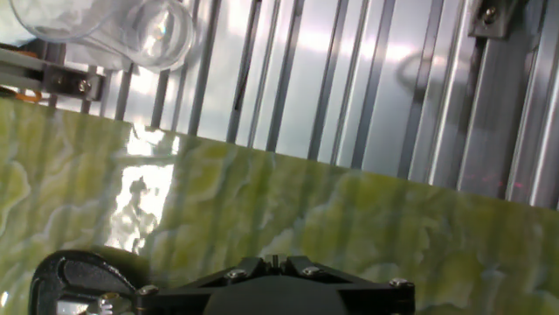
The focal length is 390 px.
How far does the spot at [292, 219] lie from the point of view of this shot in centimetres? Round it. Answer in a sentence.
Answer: It's about 36 cm away.
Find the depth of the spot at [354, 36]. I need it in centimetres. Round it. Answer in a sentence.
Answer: I'd say 35 cm.
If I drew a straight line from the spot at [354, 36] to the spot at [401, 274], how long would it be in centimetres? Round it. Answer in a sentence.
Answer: My estimate is 21 cm.
